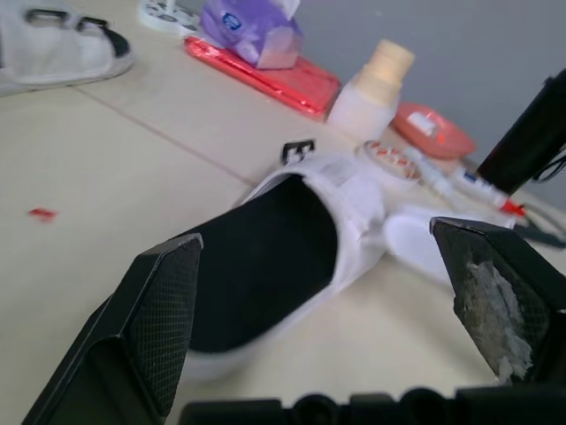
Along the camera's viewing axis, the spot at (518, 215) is 47.4 cm out.
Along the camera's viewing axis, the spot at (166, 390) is 7.2 cm out.
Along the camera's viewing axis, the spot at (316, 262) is 21.3 cm out.
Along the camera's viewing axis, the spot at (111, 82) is 33.5 cm out.
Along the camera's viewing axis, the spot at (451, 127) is 55.7 cm out.
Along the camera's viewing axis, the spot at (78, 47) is 28.7 cm out.
